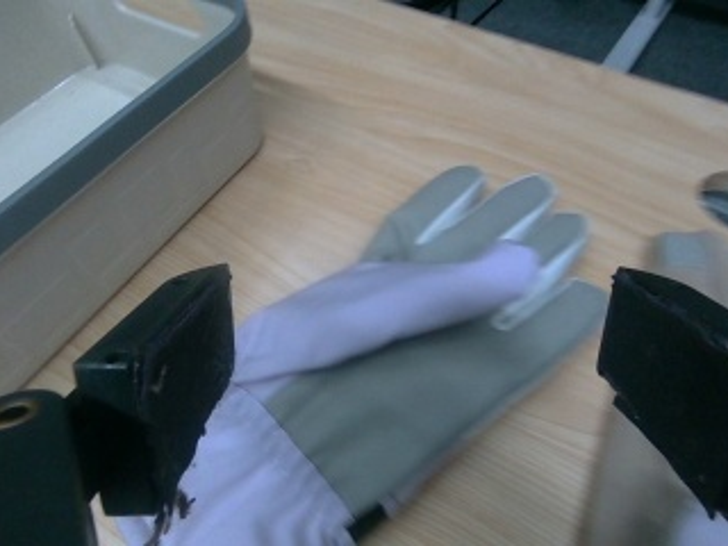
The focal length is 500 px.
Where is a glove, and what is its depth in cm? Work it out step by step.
Pixel: (387, 360)
Edge pixels: (297, 295), (443, 460)
Apparent size = √((443 - 297)² + (460 - 295)²) = 220 px
Physical size ≈ 9.0 cm
Depth = focal length · physical size / apparent size = 500 · 9.0 / 220 = 20.5 cm
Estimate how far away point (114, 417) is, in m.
0.065
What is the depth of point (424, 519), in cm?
20.1
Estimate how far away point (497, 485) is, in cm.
20.7
